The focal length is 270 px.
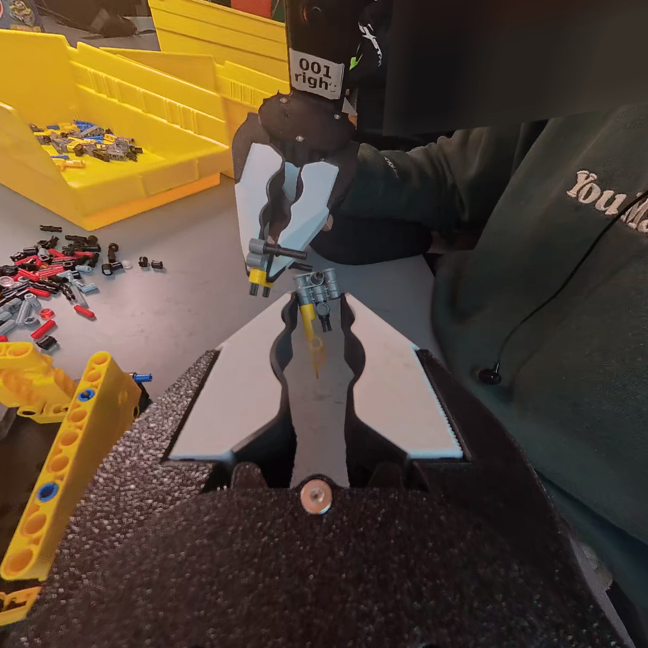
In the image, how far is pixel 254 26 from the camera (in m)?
0.538

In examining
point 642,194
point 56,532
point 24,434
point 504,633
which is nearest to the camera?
point 504,633

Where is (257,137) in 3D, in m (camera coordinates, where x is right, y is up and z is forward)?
(-0.049, 0.137, 0.200)

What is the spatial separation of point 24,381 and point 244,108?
1.173ft

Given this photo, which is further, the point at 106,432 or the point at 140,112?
the point at 140,112

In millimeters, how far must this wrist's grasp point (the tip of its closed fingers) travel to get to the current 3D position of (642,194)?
194

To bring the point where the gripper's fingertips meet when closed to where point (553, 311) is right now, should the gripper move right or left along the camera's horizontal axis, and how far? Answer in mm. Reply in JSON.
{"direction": "right", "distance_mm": 162}

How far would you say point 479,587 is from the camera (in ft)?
0.136

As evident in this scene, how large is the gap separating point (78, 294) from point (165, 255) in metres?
0.082

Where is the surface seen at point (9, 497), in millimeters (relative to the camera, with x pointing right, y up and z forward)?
(-134, -74, 116)

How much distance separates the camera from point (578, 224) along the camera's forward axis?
0.186 m

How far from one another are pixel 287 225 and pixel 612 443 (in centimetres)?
22.5

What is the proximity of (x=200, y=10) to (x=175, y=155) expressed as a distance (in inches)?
14.49

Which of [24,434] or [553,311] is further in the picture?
[553,311]

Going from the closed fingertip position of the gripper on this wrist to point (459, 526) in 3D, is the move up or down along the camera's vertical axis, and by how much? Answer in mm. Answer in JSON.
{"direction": "down", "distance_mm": 50}

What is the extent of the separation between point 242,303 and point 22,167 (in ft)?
0.753

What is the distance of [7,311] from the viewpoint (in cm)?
19.6

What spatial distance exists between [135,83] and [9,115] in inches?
9.78

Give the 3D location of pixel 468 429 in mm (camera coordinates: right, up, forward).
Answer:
(37, -27, 69)

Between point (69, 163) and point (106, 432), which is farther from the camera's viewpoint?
point (69, 163)

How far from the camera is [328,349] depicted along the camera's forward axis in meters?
0.235

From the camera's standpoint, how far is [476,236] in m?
0.384

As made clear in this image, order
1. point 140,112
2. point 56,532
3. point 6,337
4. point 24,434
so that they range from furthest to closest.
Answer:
point 140,112 → point 6,337 → point 24,434 → point 56,532

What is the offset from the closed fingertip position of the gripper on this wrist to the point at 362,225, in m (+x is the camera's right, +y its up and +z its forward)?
(0.051, 0.114, 0.200)

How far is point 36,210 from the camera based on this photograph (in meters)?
0.282

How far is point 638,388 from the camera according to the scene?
0.143m

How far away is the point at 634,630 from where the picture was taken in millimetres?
156
